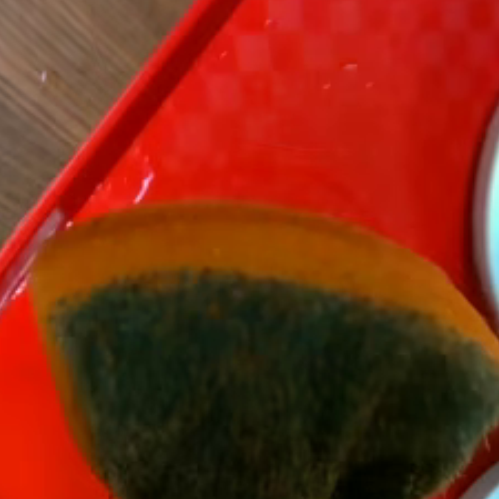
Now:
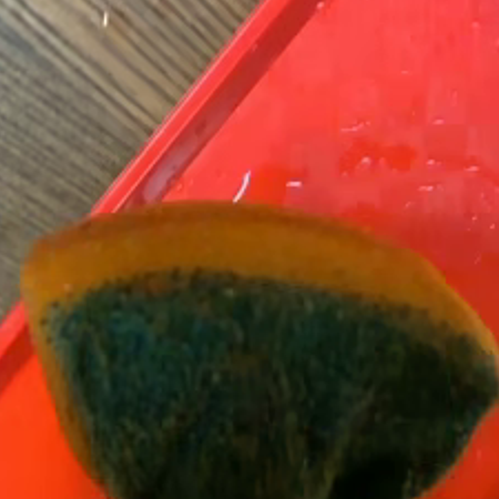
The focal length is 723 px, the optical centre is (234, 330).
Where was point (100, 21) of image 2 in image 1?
[40, 77]
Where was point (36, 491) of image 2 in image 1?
[2, 425]
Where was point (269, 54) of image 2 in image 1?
[160, 97]
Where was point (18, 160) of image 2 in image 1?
out of view
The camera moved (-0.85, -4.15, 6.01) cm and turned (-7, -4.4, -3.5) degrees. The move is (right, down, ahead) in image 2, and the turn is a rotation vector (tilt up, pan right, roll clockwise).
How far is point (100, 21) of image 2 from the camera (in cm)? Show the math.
Same point in image 1: (40, 77)
Lens distortion: small
With the camera's turn undone = (40, 77) rotated by (7, 4.4, 3.5) degrees = (109, -32)
Disparity in y = -32 − 21 = -53 px
Pixels from centre = -32 − 330 = -362 px
Depth = (focal length × move down − pixels from centre × move ahead) / disparity = (723 × (-4.15) − (-362) × 6.01) / (-53) = (-3000.45 − (-2175.62)) / (-53) = -824.83 / (-53) = 15.6 cm
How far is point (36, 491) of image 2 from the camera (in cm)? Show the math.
Same point in image 1: (2, 425)
Lens distortion: small
With the camera's turn undone = (2, 425) rotated by (7, 4.4, 3.5) degrees = (61, 323)
Disparity in y = 323 − 491 = -168 px
Pixels from centre = 323 − 330 = -7 px
Depth = (focal length × move down − pixels from centre × move ahead) / disparity = (723 × (-4.15) − (-7) × 6.01) / (-168) = (-3000.45 − (-42.07)) / (-168) = -2958.38 / (-168) = 17.6 cm
